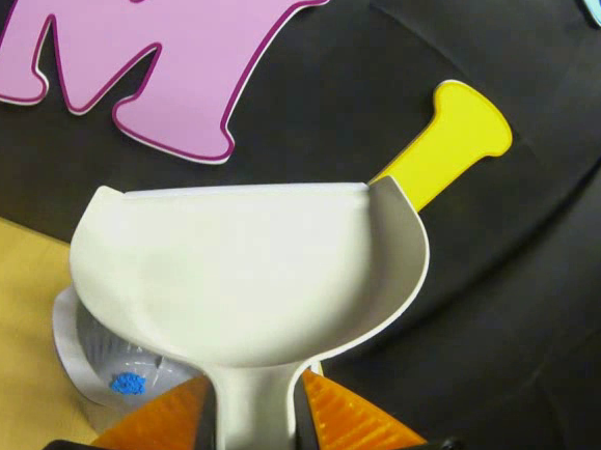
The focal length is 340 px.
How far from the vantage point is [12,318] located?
31.5 cm

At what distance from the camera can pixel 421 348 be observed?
602 millimetres

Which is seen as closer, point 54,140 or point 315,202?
point 315,202

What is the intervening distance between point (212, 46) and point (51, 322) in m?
0.465

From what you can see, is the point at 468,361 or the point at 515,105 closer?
the point at 515,105

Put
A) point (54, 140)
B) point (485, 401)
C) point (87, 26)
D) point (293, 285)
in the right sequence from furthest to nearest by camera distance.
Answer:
1. point (485, 401)
2. point (54, 140)
3. point (87, 26)
4. point (293, 285)

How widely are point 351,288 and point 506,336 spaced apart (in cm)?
54.6

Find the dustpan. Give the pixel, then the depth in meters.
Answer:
[243,268], 0.181 meters

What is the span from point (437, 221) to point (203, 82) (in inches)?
16.18

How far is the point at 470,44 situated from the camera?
322mm

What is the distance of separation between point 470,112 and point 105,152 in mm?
487

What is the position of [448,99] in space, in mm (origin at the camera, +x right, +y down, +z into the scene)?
(196, -181, 369)

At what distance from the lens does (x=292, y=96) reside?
1.160ft

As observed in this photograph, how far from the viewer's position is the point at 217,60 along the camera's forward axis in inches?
12.09

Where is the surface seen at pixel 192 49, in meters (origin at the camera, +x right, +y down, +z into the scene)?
(-0.107, -0.213, 0.292)

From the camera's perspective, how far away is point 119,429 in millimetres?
77

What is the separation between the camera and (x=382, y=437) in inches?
3.27

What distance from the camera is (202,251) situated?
184 mm
